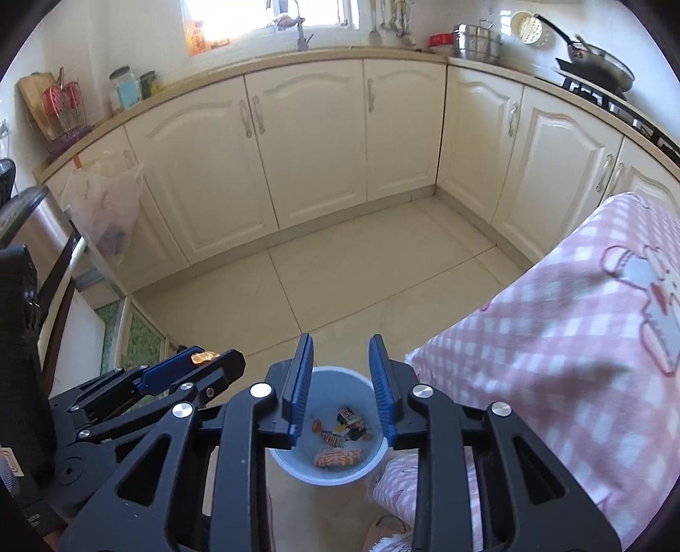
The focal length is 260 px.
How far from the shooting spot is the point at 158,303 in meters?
1.001

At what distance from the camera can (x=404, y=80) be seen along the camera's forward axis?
832 mm

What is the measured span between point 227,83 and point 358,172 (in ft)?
2.180

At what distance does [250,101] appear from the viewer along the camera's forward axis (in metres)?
0.695

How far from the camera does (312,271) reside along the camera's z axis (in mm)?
1065

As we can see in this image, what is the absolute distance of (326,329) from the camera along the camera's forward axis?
885 millimetres

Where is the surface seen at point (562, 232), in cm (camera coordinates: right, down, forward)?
(83.3, -16.3, 70.4)

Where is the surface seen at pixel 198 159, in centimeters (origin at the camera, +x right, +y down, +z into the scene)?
(-49.0, -40.7, 75.5)

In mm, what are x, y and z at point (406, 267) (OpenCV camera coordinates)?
(274, -38, 1046)

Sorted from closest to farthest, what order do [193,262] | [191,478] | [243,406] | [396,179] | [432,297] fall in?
1. [191,478]
2. [243,406]
3. [432,297]
4. [193,262]
5. [396,179]

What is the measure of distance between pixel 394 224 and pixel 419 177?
0.308 metres

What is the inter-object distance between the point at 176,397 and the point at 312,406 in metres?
0.594

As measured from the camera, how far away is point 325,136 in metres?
0.904

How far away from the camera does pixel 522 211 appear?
0.861m

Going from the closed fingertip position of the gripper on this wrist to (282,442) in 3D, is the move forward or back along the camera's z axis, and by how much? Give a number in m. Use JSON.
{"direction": "back", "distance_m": 0.062}

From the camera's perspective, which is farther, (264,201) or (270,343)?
(264,201)

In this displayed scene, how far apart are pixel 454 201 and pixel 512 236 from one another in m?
0.390

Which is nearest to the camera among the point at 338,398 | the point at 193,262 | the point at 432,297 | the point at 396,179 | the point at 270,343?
the point at 338,398

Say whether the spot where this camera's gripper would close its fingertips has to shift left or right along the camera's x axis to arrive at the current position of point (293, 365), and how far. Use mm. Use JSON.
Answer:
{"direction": "left", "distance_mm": 19}

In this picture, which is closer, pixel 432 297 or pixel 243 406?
pixel 243 406

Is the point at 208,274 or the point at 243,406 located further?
the point at 208,274

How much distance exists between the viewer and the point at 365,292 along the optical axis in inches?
38.49

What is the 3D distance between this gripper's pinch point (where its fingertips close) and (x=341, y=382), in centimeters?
45.6

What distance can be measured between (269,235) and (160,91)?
0.984 m

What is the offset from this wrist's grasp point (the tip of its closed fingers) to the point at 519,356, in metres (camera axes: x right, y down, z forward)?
(0.127, 0.020, 0.018)

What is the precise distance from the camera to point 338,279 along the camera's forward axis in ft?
3.376

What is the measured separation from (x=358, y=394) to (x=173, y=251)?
91.2 cm
